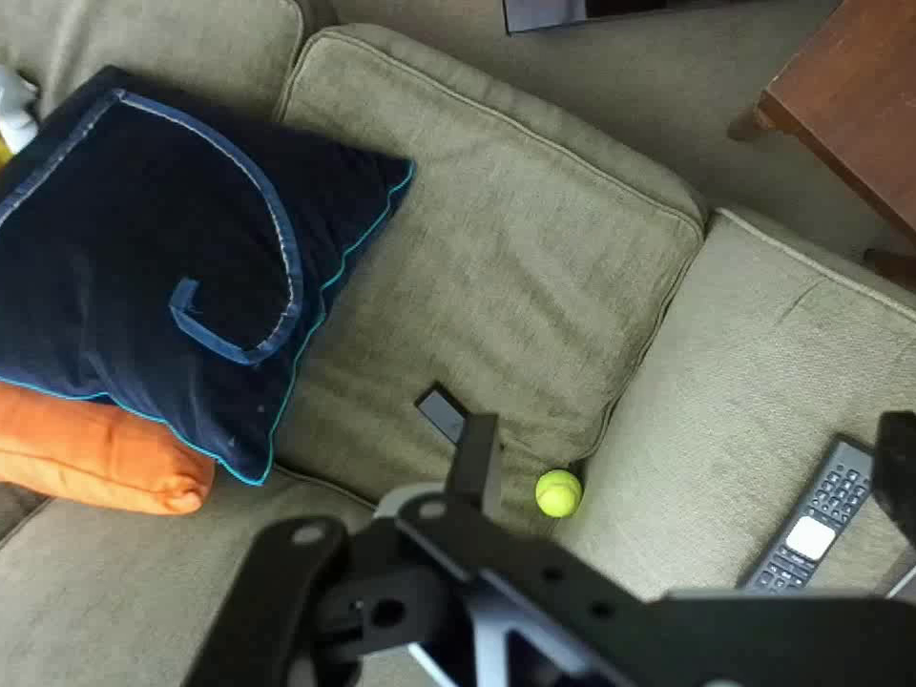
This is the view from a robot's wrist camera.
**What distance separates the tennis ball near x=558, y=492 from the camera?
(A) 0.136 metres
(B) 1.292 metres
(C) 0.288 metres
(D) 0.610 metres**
D

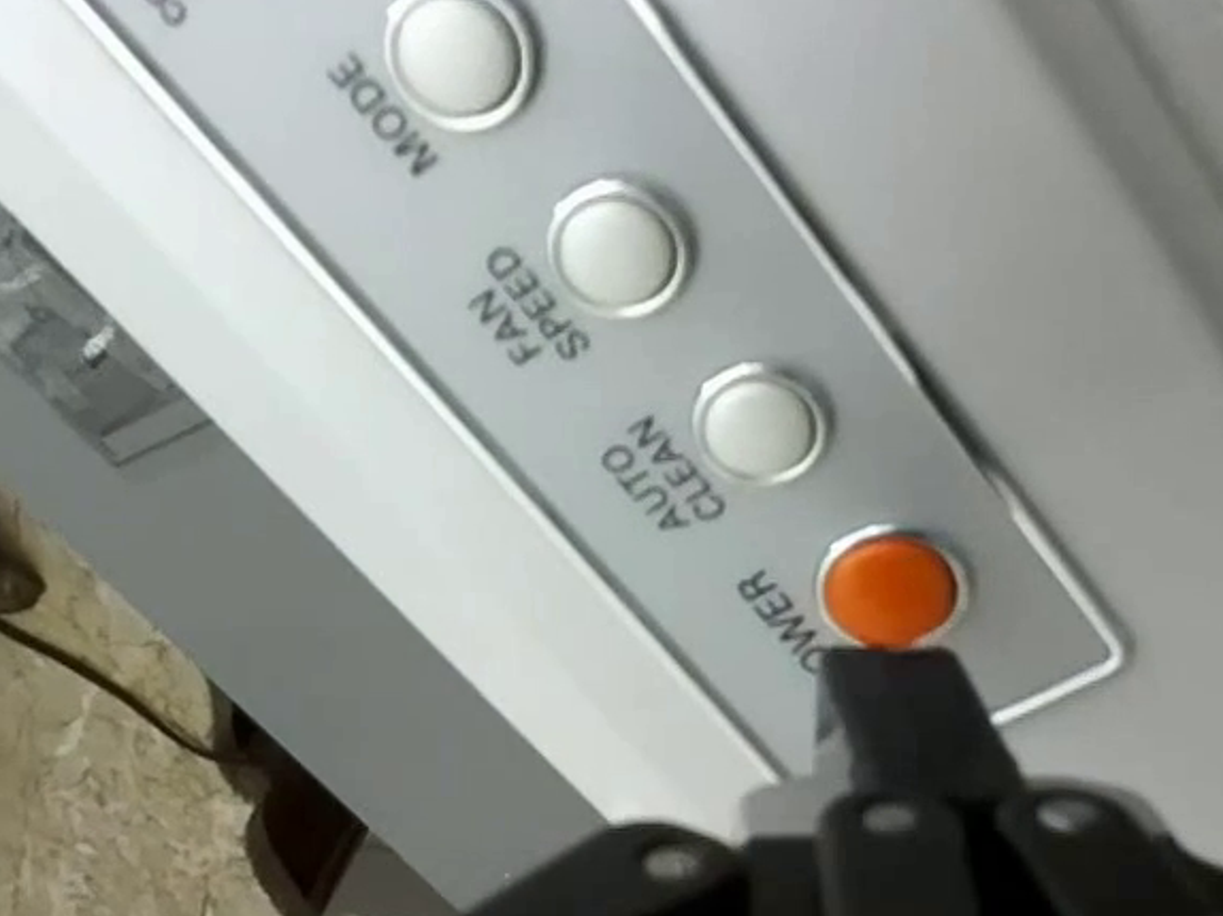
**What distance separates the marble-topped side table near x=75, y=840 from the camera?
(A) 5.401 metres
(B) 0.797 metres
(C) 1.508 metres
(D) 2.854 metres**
B

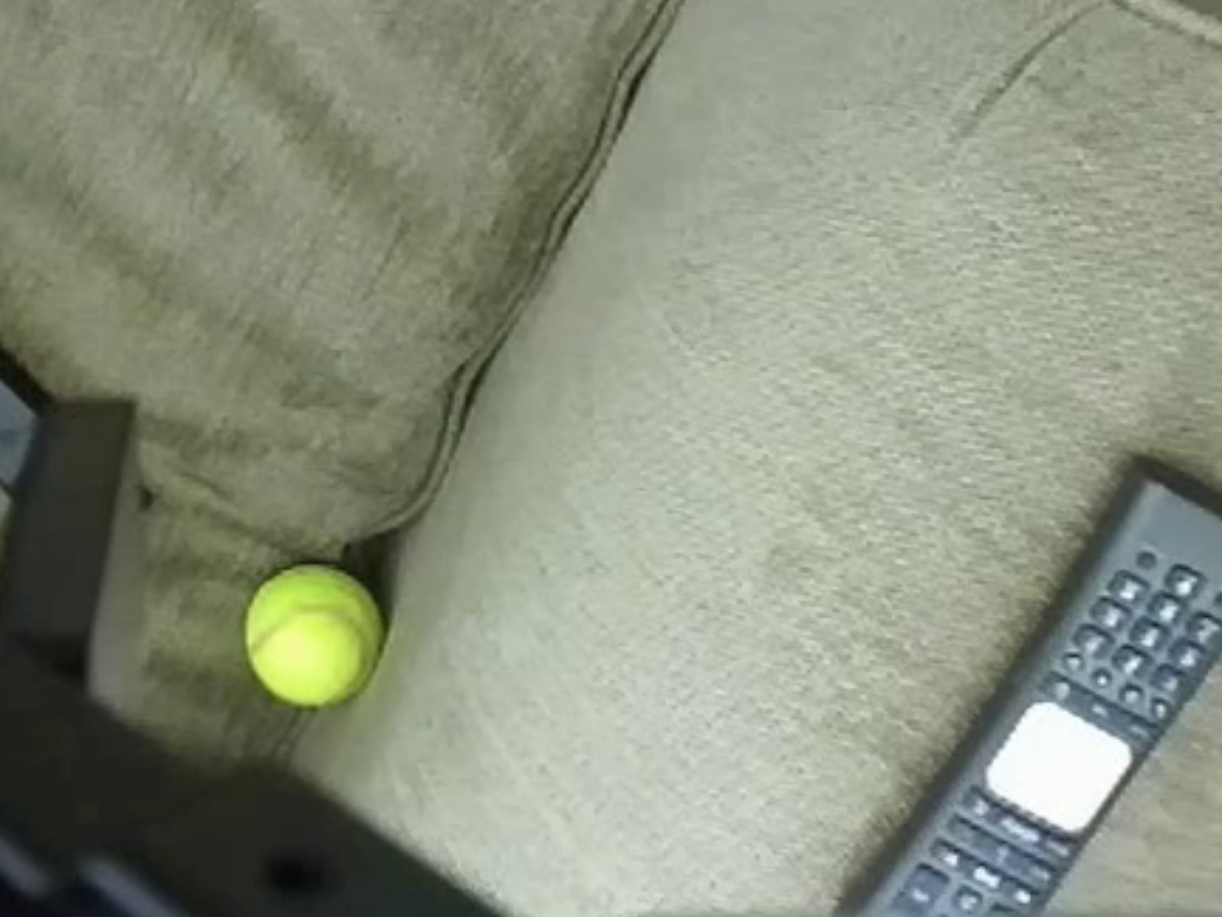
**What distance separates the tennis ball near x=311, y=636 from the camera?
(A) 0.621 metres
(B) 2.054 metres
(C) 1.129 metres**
A

